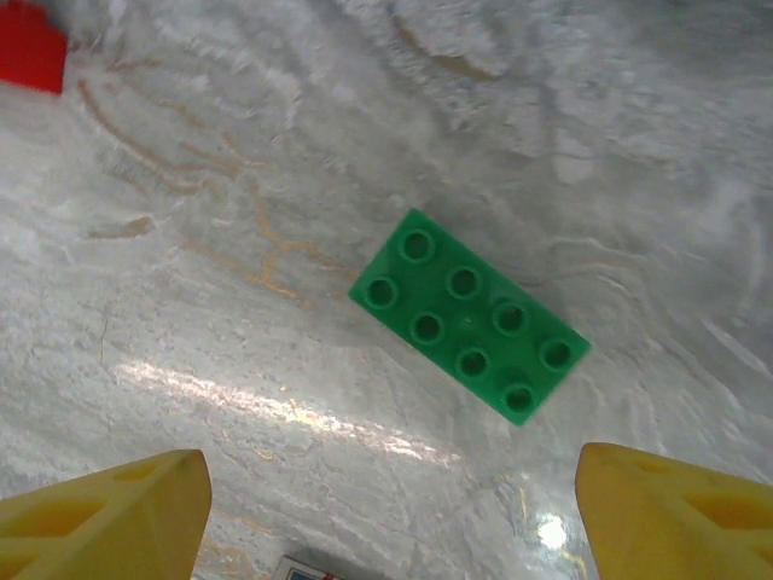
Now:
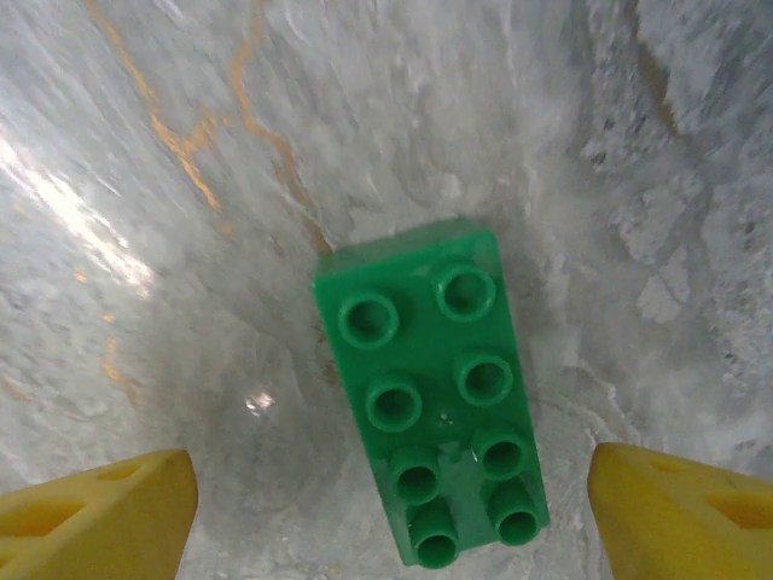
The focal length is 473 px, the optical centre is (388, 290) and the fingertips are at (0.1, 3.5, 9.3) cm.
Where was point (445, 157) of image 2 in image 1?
[382, 190]
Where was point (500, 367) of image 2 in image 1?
[467, 270]
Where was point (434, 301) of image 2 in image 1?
[403, 260]
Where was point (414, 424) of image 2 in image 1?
[445, 330]
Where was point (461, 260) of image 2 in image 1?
[405, 231]
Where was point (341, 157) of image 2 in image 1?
[334, 229]
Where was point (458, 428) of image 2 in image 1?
[479, 321]
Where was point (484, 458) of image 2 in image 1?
[502, 326]
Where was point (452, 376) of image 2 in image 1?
[447, 292]
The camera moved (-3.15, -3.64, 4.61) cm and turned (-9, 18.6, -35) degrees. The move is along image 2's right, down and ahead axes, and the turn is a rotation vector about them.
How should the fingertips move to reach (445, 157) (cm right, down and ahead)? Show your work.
Same point in image 1: (382, 190)
Lens distortion: small
Without the rotation = (382, 190) rotated by (9, -18.6, 35) degrees = (317, 76)
Parallax in x = 317 - 445 = -128 px
Pixels from centre = 317 - 388 = -71 px
Depth = (focal length · move right - pixels from centre · move ahead) / parallax = (473 · (-3.15) - (-71) · 4.61) / (-128) = (-1489.95 - (-327.31)) / (-128) = -1162.64 / (-128) = 9.1 cm
Right of the camera = (x - centre x) · depth / focal length = (445 - 388) · 9.1 / 473 = 1.1 cm
Down from the camera = (y - centre y) · depth / focal length = (157 - 290) · 9.1 / 473 = -2.6 cm
Offset = (right, down, depth) - fingertips = (1.1, -2.6, 9.1) - (0.1, 3.5, 9.3) = (1.0, -6.1, -0.2) cm
Would closing now pinch that exact spot? no
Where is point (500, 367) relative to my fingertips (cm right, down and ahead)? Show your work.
Same point in image 1: (467, 270)
Lens distortion: small
Without the rotation = (467, 270) rotated by (9, -18.6, 35) degrees = (341, 202)
Parallax in y = 202 - 367 = -165 px
Pixels from centre = 202 - 290 = -88 px
Depth = (focal length · move down - pixels from centre · move ahead) / parallax = (473 · (-3.64) - (-88) · 4.61) / (-165) = (-1721.72 - (-405.68)) / (-165) = -1316.04 / (-165) = 8.0 cm
Right of the camera = (x - centre x) · depth / focal length = (500 - 388) · 8.0 / 473 = 1.9 cm
Down from the camera = (y - centre y) · depth / focal length = (367 - 290) · 8.0 / 473 = 1.3 cm
Offset = (right, down, depth) - fingertips = (1.9, 1.3, 8.0) - (0.1, 3.5, 9.3) = (1.8, -2.2, -1.3) cm
Would closing now pinch that exact spot? no
